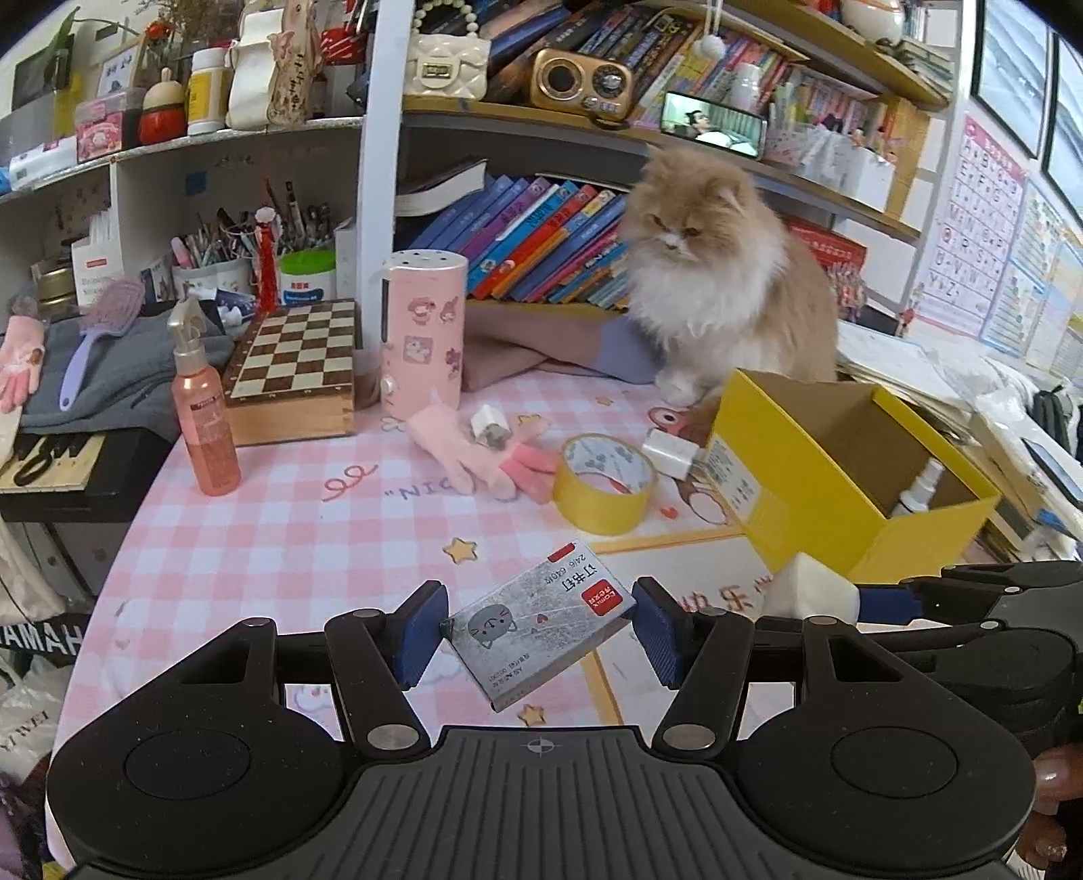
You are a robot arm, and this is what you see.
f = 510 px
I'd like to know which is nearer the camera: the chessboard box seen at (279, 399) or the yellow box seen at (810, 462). yellow box
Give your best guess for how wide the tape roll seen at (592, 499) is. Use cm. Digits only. 8
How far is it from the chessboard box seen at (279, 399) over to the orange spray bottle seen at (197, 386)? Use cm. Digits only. 11
